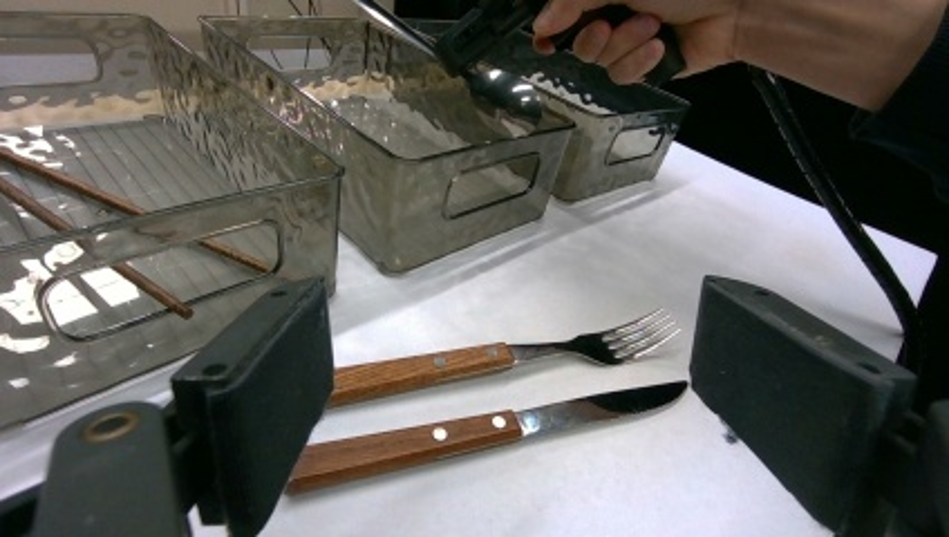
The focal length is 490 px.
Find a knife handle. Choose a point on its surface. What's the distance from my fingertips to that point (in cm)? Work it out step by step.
Where the fingertips would meet: pixel (515, 300), depth ≈ 11.4 cm
Knife handle: pixel (341, 462), depth ≈ 18.3 cm
Ahead = object depth - fingertip depth = 18.3 - 11.4 = 6.9 cm
Right of the fingertips ≈ -6.0 cm
Down from the fingertips ≈ 6.6 cm
Straight-line distance = √(ahead² + right² + down²) = √(6.9² + (-6.0)² + 6.6²) = 11.3 cm
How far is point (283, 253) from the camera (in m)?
0.222
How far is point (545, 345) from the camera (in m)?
0.256
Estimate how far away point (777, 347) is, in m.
0.076
